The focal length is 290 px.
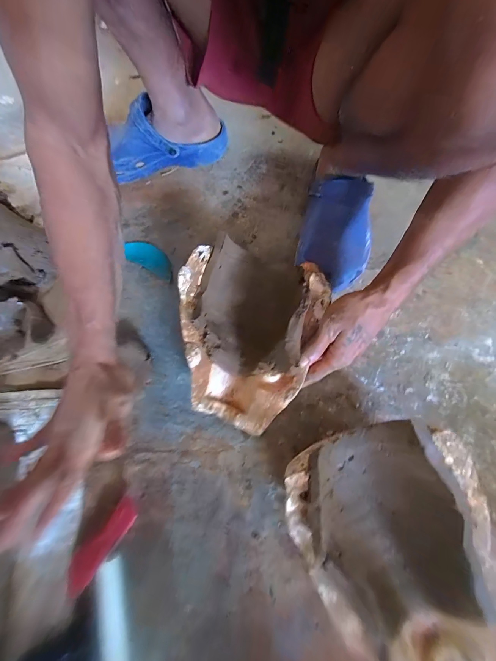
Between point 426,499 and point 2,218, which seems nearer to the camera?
point 426,499

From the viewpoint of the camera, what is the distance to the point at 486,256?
0.47 m

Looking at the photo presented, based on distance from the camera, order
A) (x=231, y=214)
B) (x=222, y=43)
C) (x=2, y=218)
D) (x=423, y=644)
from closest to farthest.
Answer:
(x=423, y=644), (x=222, y=43), (x=2, y=218), (x=231, y=214)

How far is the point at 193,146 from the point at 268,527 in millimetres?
608

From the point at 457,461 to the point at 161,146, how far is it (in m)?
0.61

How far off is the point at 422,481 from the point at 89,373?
37.2 cm

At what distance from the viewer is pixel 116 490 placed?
38.3 centimetres

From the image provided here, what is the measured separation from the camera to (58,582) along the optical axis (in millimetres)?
349

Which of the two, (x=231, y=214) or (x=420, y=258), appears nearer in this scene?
(x=420, y=258)

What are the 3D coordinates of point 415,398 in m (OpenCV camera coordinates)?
(0.240, 0.098, 0.409)

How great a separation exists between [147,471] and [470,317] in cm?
53.1

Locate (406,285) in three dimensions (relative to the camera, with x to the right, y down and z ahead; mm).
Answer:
(175, -50, 315)

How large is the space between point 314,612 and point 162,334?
0.41m

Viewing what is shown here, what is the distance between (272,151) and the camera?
0.57m

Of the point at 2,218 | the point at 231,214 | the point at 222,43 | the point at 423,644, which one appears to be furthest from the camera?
the point at 231,214

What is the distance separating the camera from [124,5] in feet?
1.14

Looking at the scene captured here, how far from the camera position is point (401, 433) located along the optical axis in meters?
0.32

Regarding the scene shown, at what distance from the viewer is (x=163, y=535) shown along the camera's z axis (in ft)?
1.19

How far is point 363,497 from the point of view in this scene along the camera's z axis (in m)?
0.34

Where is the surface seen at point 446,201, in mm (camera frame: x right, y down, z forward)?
(205, -133, 295)

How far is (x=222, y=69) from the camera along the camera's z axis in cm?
38.5

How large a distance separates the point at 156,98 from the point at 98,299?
342 mm
